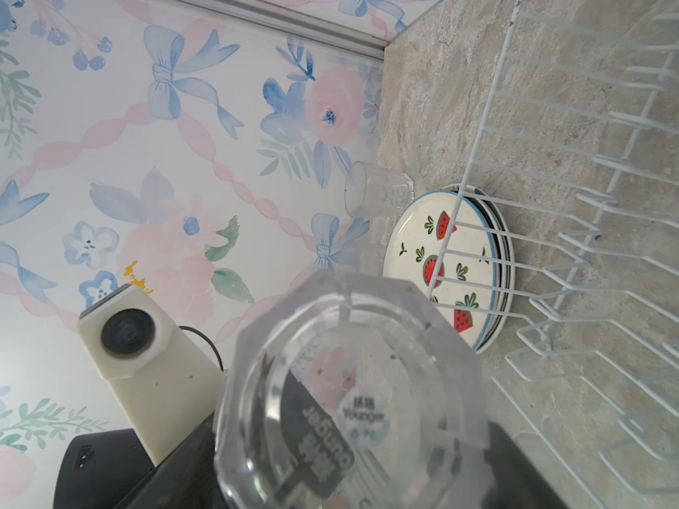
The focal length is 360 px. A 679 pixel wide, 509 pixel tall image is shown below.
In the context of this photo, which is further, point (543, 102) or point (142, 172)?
point (142, 172)

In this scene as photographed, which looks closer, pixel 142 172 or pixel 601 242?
pixel 601 242

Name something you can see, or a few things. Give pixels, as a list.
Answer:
- clear glass (347, 419)

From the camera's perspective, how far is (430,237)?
18.83 inches

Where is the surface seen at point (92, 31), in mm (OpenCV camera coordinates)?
(-387, -330, 563)

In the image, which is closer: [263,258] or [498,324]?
[498,324]

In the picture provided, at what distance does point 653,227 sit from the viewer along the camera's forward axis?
0.270 metres

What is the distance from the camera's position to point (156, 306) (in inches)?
7.15

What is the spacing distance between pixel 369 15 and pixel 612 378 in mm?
618

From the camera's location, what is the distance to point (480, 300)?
392 millimetres

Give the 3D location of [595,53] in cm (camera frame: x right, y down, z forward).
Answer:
(22.8, -16.8, 31.3)

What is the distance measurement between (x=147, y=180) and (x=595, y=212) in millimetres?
626

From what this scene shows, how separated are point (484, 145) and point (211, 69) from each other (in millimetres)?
482

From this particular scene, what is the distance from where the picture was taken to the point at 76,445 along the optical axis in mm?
236

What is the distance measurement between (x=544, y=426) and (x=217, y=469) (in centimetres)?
36.4

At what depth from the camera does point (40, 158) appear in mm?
551

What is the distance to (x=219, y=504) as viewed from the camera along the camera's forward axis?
9.1cm

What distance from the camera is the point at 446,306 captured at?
432 mm
